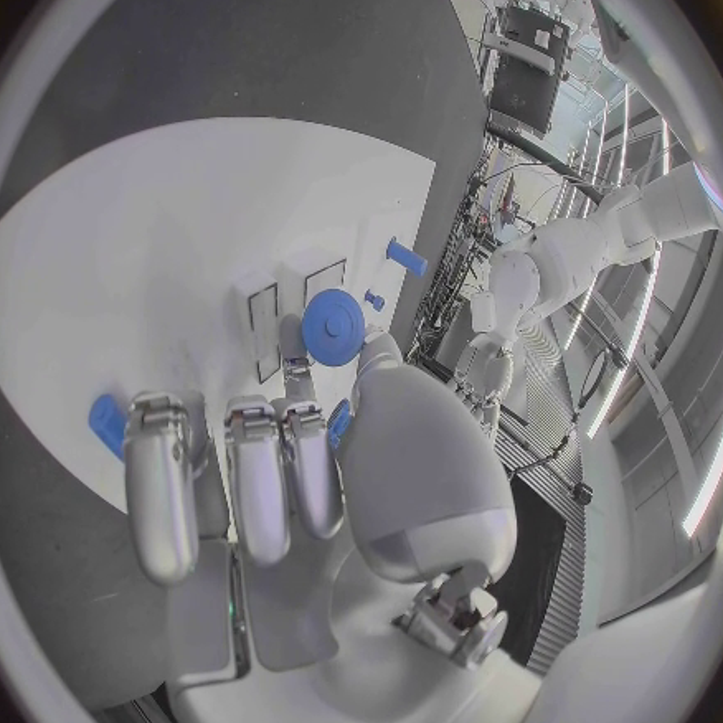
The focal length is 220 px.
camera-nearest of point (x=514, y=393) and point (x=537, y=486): point (x=514, y=393)
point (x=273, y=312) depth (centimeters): 12
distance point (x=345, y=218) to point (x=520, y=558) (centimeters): 155
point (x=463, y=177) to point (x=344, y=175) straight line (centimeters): 43
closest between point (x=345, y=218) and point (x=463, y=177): point (x=345, y=218)
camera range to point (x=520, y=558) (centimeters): 90
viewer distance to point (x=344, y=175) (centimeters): 13
